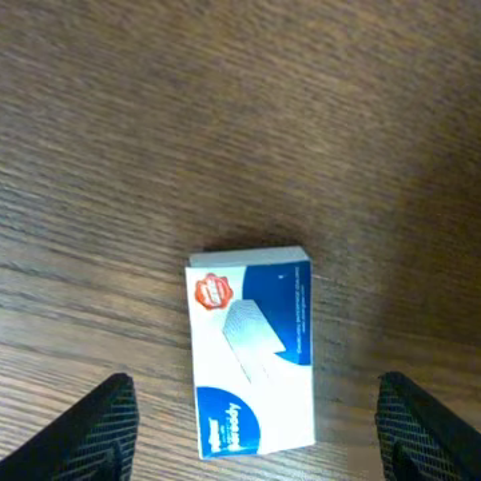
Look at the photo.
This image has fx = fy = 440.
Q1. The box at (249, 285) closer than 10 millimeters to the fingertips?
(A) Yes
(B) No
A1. B

